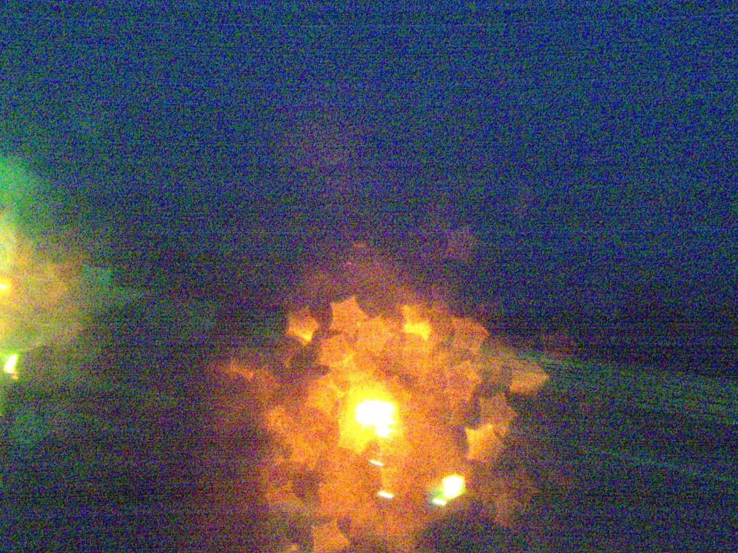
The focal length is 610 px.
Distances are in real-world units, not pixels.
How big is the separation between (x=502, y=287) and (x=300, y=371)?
1.19 m

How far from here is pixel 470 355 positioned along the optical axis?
2.99 metres

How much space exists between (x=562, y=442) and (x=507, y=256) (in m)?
6.41

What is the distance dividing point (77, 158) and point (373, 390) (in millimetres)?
14571

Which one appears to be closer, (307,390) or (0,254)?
(307,390)

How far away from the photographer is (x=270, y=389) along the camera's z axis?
3330 mm

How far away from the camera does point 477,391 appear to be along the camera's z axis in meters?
3.10

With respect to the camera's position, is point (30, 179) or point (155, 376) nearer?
point (155, 376)

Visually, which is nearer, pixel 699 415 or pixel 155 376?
pixel 155 376

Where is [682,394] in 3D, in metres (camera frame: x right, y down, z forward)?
(5.55, 2.02, 10.78)

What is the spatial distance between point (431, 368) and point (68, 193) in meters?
14.6

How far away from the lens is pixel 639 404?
11132 millimetres

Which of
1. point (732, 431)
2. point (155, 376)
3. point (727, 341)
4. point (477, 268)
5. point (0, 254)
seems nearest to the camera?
point (477, 268)

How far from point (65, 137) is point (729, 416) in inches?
611

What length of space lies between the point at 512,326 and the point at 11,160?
1475 centimetres

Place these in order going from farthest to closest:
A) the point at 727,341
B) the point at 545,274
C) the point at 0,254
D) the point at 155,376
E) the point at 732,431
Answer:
the point at 727,341
the point at 0,254
the point at 732,431
the point at 155,376
the point at 545,274

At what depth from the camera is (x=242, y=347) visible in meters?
3.57

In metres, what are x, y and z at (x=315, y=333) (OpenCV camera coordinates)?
(-0.30, 0.30, 3.35)

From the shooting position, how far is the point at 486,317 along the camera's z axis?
9.95 ft

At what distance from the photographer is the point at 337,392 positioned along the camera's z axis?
3181 millimetres

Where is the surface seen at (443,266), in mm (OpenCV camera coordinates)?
(367, -46, 3025)

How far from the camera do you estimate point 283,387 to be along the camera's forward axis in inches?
130

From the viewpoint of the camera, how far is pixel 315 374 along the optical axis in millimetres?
3620
